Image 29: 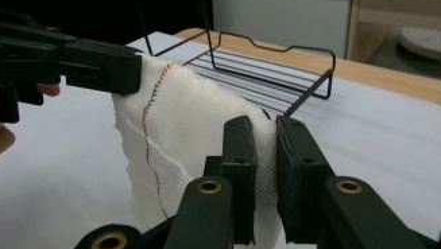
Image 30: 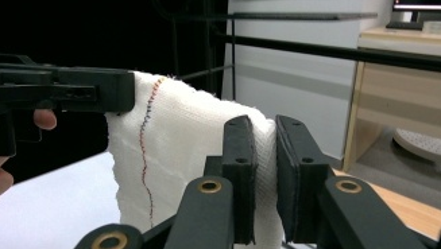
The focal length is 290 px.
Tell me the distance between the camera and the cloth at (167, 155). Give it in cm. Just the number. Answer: 15.8
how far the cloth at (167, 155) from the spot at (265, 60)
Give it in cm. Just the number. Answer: 160.5
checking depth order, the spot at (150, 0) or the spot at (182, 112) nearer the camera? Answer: spot at (182, 112)
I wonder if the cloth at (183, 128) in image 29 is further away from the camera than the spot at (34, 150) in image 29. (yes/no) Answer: no
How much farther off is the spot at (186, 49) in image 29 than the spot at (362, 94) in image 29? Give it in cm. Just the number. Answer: 19.8
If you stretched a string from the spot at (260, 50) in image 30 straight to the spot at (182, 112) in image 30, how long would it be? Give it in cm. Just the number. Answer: 161.9
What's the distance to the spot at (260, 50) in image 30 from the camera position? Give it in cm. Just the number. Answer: 169.0
